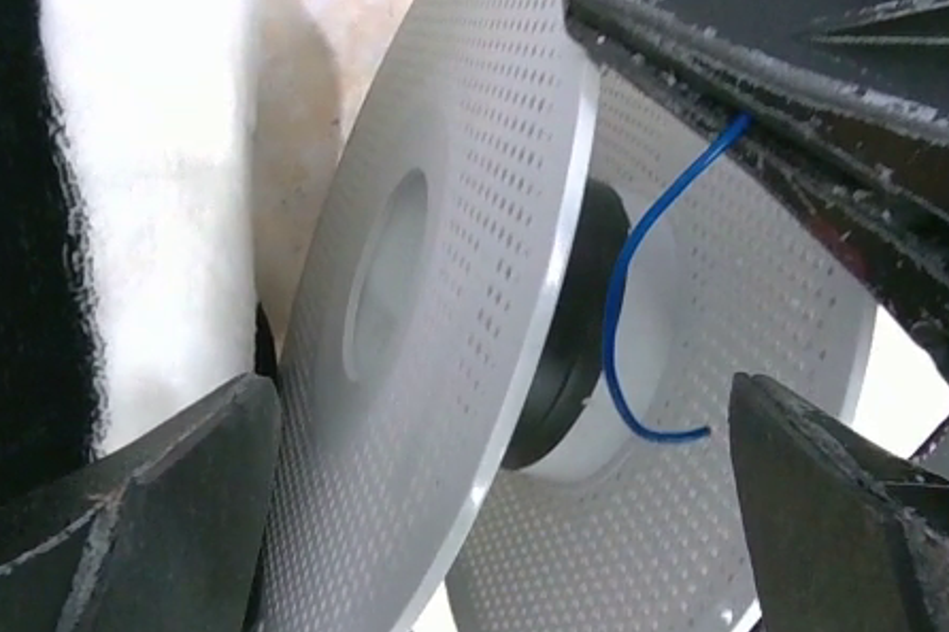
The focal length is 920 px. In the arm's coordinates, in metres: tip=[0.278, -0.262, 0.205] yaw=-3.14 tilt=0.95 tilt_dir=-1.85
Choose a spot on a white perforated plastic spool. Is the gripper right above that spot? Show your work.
White perforated plastic spool: pixel (452, 207)
Going straight down, the gripper lands at: (502, 396)
Gap right in the picture ≈ 0.001 m
Gap up in the picture ≈ 0.034 m
Picture right, in the arm's axes = (cos(yaw), sin(yaw)) = (cos(-3.14), sin(-3.14)) = (-1.000, -0.002)
Picture up, in the arm's axes = (-sin(yaw), cos(yaw)) = (0.002, -1.000)
Move = gap right × picture right + gap up × picture up = 0.001 × (-1.000, -0.002) + 0.034 × (0.002, -1.000) = (-0.001, -0.034) m
Goal = tip + move = (0.278, -0.262) + (-0.001, -0.034) = (0.277, -0.296) m
Length of the move = √((-0.001)² + (-0.034)²) = 0.034 m
Lined up (within 0.02 m)? 0.034 ≥ 0.02, so no
